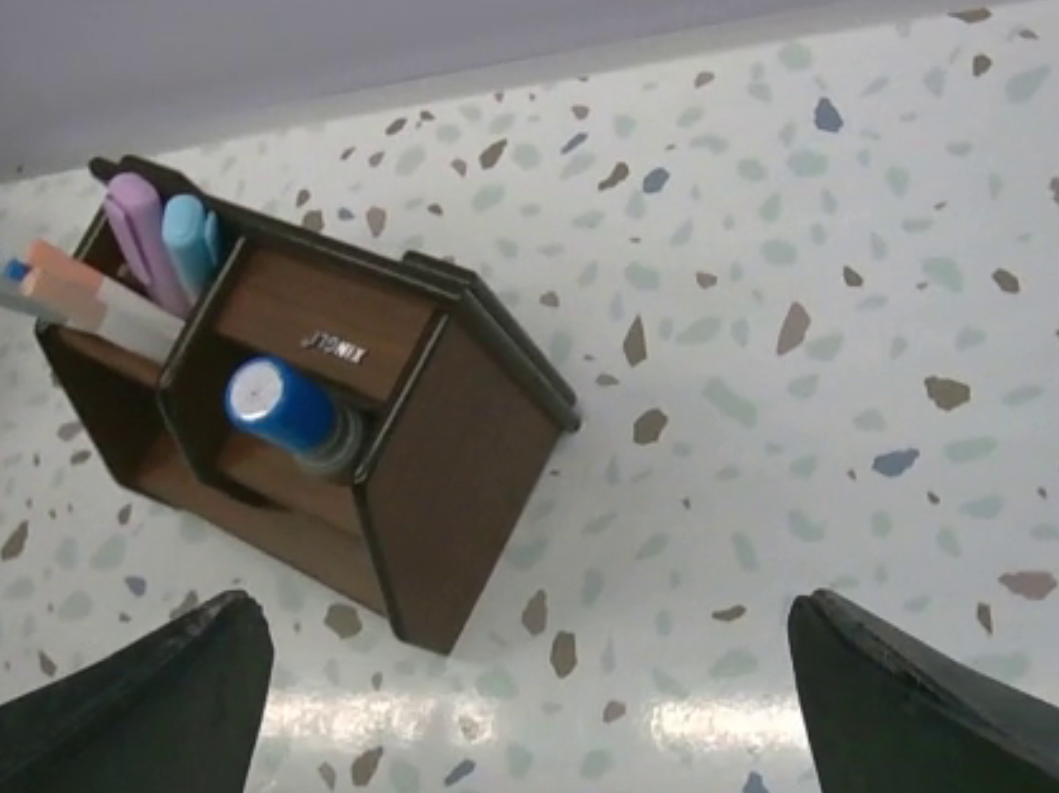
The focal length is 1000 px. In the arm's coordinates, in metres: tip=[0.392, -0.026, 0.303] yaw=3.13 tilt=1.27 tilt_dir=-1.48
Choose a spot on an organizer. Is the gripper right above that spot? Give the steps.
Organizer: pixel (442, 467)
Spot straight below the gripper: (752, 789)
Offset right in the picture ≈ -0.100 m
Offset up in the picture ≈ 0.117 m
Picture right, in the arm's axes = (cos(yaw), sin(yaw)) = (cos(3.13), sin(3.13)) = (-1.000, 0.012)
Picture up, in the arm's axes = (-sin(yaw), cos(yaw)) = (-0.012, -1.000)
Move = offset right × picture right + offset up × picture up = -0.100 × (-1.000, 0.012) + 0.117 × (-0.012, -1.000) = (0.099, -0.118) m
Goal = tip + move = (0.392, -0.026) + (0.099, -0.118) = (0.491, -0.144) m
Length of the move = √(0.099² + (-0.118)²) = 0.154 m
Lined up (within 0.02 m)? 0.154 ≥ 0.02, so no
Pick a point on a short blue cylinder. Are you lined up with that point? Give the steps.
Short blue cylinder: pixel (290, 409)
Spot straight below the gripper: (752, 789)
Offset right in the picture ≈ -0.133 m
Offset up in the picture ≈ 0.119 m
Picture right, in the arm's axes = (cos(yaw), sin(yaw)) = (cos(3.13), sin(3.13)) = (-1.000, 0.012)
Picture up, in the arm's axes = (-sin(yaw), cos(yaw)) = (-0.012, -1.000)
Move = offset right × picture right + offset up × picture up = -0.133 × (-1.000, 0.012) + 0.119 × (-0.012, -1.000) = (0.132, -0.121) m
Goal = tip + move = (0.392, -0.026) + (0.132, -0.121) = (0.524, -0.147) m
Length of the move = √(0.132² + (-0.121)²) = 0.179 m
Lined up (within 0.02 m)? 0.179 ≥ 0.02, so no
